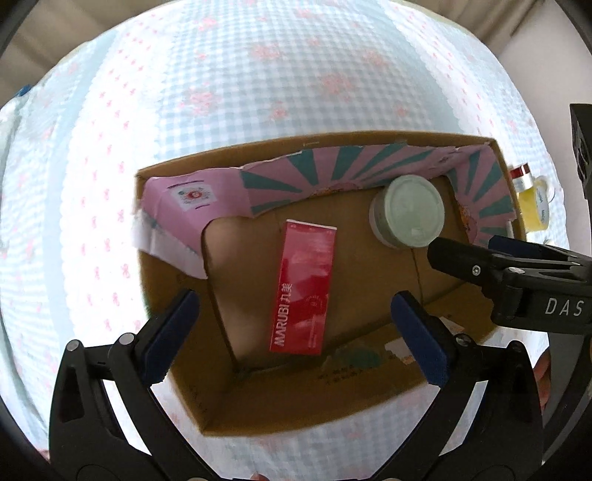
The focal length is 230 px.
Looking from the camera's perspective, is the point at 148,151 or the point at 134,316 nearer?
the point at 134,316

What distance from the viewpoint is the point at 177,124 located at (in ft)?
0.672

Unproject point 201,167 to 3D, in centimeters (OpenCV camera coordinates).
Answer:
(-5.2, -3.3, 11.5)

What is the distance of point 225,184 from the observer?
5.33 inches

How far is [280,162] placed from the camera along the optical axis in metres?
0.129

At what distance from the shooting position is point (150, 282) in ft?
0.330

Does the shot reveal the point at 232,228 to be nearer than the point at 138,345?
No

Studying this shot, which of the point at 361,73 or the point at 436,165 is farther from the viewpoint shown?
the point at 361,73

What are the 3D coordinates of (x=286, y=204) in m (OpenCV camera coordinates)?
(-0.008, -0.020, 0.195)

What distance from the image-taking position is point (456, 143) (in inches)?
5.69

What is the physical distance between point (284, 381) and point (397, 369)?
8.5 cm

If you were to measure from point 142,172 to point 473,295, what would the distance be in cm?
30.2

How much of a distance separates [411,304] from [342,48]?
0.329 metres

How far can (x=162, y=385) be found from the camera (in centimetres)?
15.8

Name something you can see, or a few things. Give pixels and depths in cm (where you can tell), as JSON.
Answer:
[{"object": "red-and-silver jar", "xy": [522, 177]}, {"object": "yellow container", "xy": [535, 207]}, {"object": "pale green lid", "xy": [409, 211], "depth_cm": 17.5}, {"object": "open cardboard box", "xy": [369, 399], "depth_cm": 10.5}, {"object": "red MARUBI carton", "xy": [305, 289], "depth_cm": 15.6}]

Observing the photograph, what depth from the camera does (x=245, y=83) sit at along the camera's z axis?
0.723 ft

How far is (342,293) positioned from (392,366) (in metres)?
0.078

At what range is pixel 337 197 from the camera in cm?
20.4
